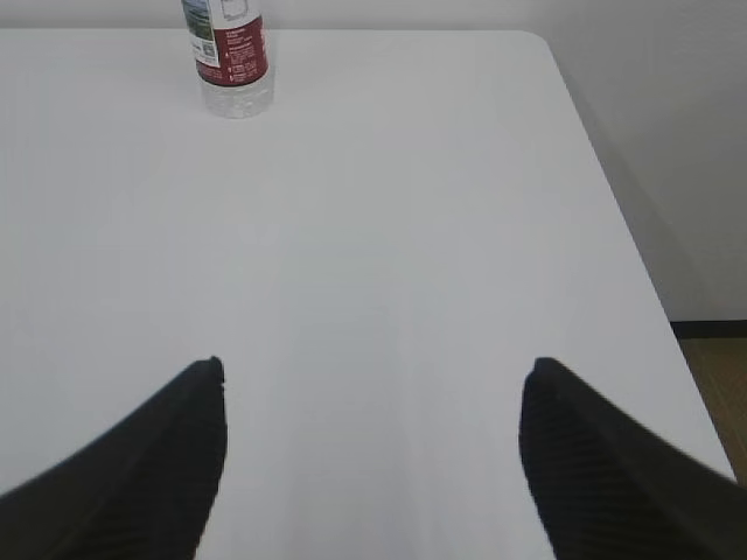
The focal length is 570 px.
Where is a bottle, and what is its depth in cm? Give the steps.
Position in the image: (227, 34)
Endpoints: (196, 62), (265, 49)
Span in pixels = √((265 − 196)² + (62 − 49)²) = 70 px
Actual span ≈ 5.6 cm
Depth = focal length × actual span ÷ span in pixels = 570 × 5.6 ÷ 70 = 45.6 cm
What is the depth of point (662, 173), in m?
0.803
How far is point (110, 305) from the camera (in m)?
0.384
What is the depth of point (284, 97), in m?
0.536
